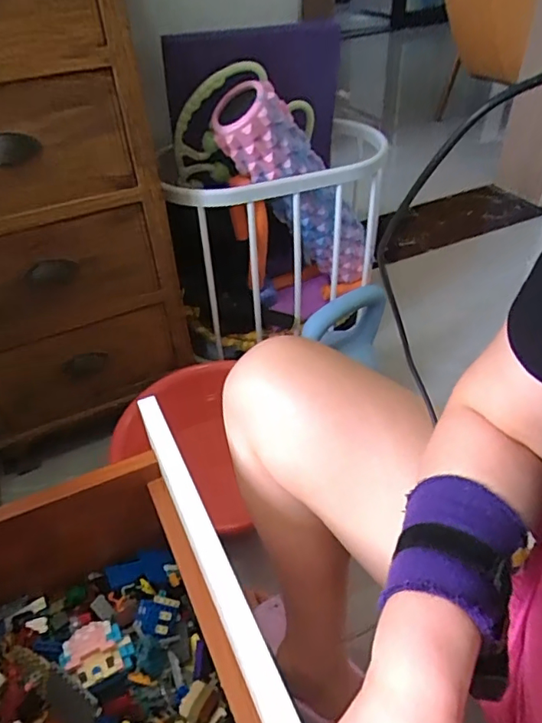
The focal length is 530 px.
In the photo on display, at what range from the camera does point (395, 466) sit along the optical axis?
484mm

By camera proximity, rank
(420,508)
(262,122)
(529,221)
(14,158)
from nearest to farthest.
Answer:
1. (420,508)
2. (14,158)
3. (262,122)
4. (529,221)

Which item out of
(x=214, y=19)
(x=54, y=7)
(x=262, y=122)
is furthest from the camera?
(x=214, y=19)

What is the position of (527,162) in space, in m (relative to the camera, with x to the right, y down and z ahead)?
(0.875, -0.677, 1.797)

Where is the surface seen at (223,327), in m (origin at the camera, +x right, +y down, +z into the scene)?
(-0.093, -0.067, 1.038)

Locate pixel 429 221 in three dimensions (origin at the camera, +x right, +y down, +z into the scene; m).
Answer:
(0.483, -0.425, 1.605)

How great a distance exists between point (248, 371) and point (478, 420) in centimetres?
21.0

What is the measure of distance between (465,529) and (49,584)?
0.508 metres

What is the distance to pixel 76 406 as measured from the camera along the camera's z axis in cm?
94.6

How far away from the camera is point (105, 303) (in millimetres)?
847

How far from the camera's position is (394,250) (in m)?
1.506

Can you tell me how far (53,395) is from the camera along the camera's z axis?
91.1cm

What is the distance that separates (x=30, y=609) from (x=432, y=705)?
508 millimetres

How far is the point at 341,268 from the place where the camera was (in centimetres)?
106.9

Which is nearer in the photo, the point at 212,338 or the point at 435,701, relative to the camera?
the point at 435,701

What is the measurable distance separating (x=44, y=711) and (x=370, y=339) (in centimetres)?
74.7

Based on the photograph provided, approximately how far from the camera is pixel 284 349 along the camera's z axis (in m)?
0.516

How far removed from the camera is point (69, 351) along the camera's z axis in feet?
2.869

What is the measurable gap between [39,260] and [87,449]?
412mm

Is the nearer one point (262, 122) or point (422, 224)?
point (262, 122)

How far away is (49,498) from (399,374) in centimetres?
95.6

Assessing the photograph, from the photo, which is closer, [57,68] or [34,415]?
[57,68]

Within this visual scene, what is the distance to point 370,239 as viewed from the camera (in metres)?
1.050
